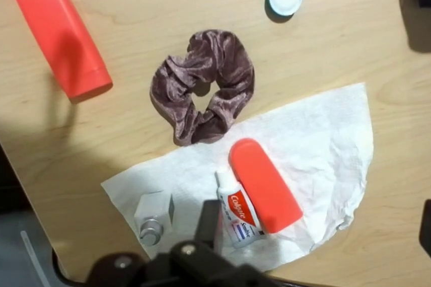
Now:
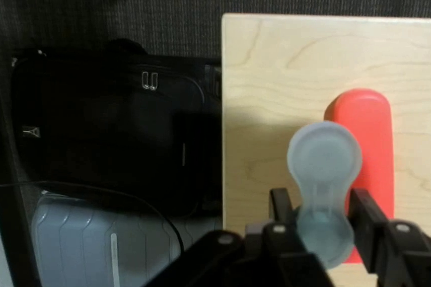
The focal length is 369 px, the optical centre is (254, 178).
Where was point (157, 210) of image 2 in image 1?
hidden
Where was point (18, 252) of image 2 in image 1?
out of view
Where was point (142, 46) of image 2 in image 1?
out of view
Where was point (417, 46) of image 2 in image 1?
out of view
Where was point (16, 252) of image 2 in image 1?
out of view
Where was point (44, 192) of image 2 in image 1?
out of view
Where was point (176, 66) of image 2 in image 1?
hidden
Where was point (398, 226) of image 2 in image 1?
on the gripper
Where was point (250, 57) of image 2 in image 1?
out of view
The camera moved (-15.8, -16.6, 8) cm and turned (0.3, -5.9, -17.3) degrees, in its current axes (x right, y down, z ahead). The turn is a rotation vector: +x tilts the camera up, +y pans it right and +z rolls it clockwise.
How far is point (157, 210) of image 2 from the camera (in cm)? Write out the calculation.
In image 1: hidden, so can't triangulate
Estimated depth ~ 87.7 cm
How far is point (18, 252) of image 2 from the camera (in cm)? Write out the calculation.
In image 1: out of view, so can't triangulate
Estimated depth ~ 115.1 cm
